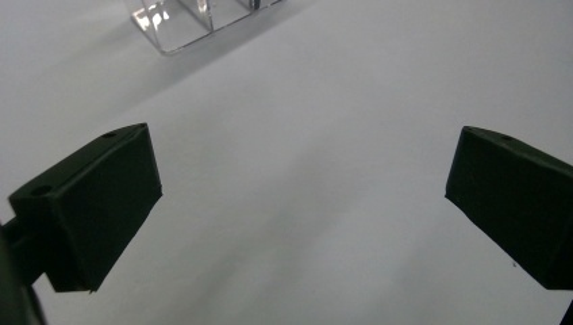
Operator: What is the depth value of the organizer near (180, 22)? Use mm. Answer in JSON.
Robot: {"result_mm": 229}
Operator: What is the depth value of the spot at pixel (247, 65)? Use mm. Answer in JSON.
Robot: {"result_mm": 224}
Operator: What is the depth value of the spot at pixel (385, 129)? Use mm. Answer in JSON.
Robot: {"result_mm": 208}
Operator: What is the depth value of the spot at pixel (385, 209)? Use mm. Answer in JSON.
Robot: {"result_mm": 180}
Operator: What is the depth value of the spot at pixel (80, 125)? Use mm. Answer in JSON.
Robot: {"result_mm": 189}
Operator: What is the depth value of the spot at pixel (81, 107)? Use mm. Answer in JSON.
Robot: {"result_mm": 195}
